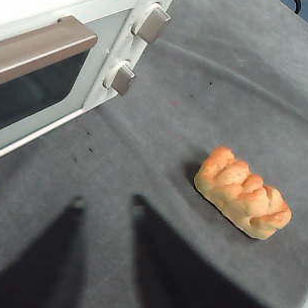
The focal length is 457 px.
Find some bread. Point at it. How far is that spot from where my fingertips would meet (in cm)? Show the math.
Where the fingertips would meet: pixel (113, 209), depth ≈ 12.3 cm
Bread: pixel (242, 193), depth ≈ 48.1 cm
Forward = object depth - fingertip depth = 48.1 - 12.3 = 35.8 cm
Right of the fingertips ≈ 13.8 cm
Down from the fingertips ≈ 6.9 cm
Straight-line distance = √(forward² + right² + down²) = √(35.8² + 13.8² + 6.9²) = 39.0 cm
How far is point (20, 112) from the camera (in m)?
0.404
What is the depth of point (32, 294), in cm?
7.6
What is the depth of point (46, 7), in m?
0.297
